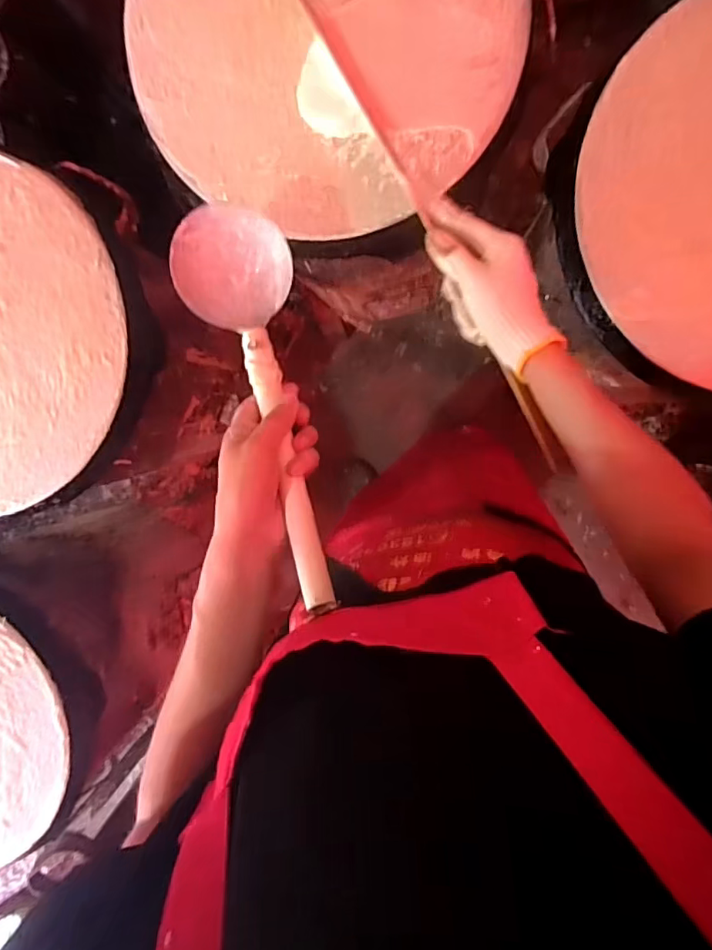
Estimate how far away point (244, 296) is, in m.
0.375
